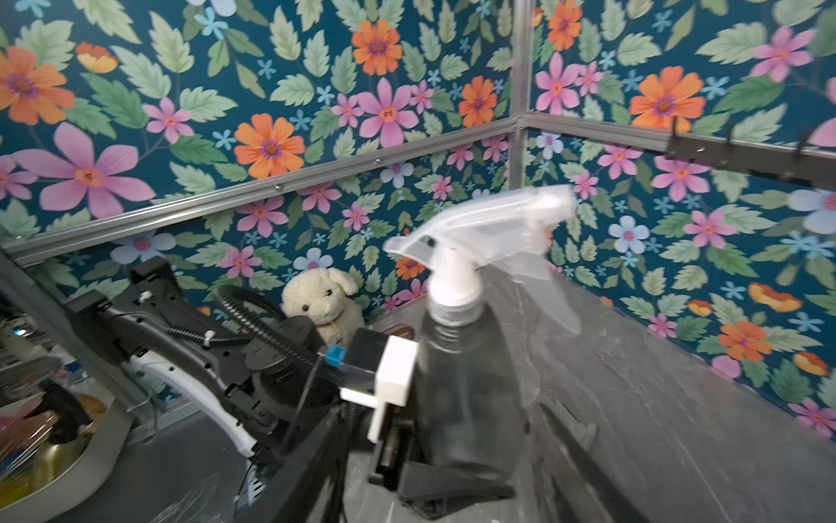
whats the distance to the bottle near (489, 231) from the gripper fingers -> Approx. 7.9 cm.
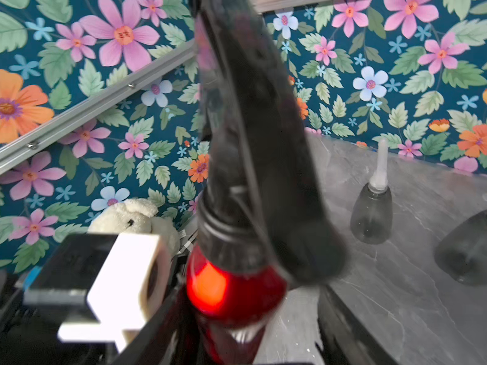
whats the distance to the whitish nozzle near (377, 183) from the gripper fingers -> Approx. 37.0 cm.
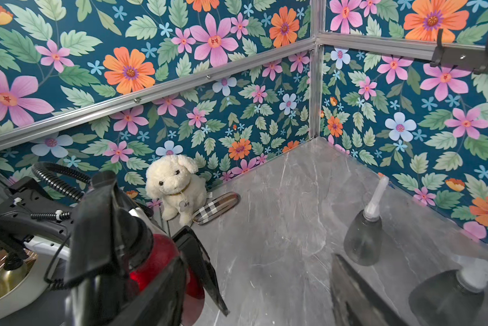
whats the distance to the whitish nozzle near (371, 212) from the gripper fingers -> Approx. 41.8 cm.
